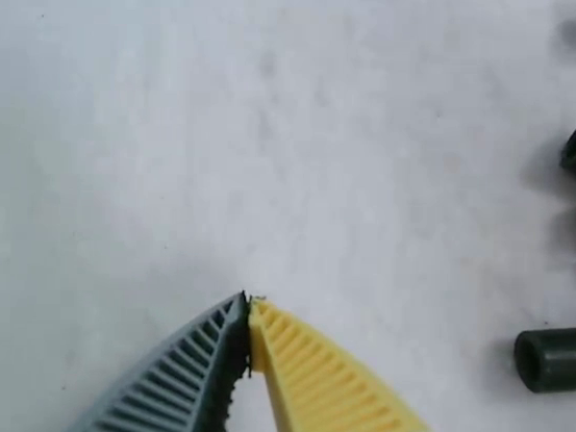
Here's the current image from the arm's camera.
[INFO] sensor-to-sleeves near (564, 357) distance: 5 inches
[INFO] Euclidean pixel (44, 350)–the sleeves near (564, 357): 6 inches
[INFO] pixel (286, 403) → pixel (41, 196) length: 5 inches
[INFO] measured distance pixel (562, 122) to pixel (568, 426): 4 inches
[INFO] pixel (568, 426) distance from lens: 6 inches
